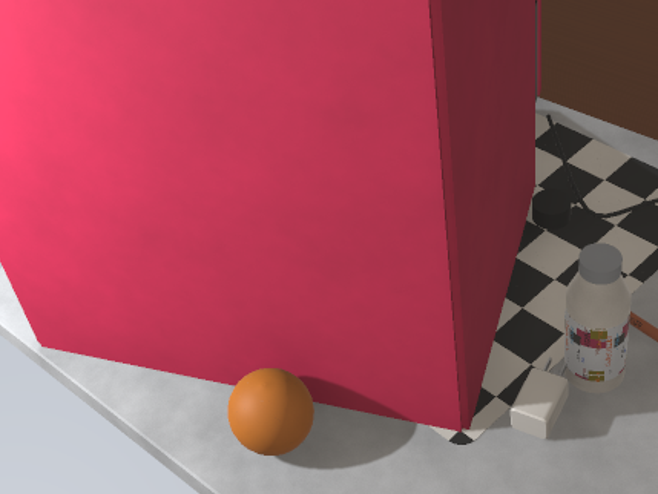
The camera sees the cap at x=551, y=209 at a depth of 101.4 cm.
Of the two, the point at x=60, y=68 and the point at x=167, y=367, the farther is the point at x=167, y=367.
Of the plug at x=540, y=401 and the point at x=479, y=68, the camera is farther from the plug at x=540, y=401.
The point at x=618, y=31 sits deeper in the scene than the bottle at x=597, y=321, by 65.6 cm.
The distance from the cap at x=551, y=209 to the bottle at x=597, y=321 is 20.3 cm.
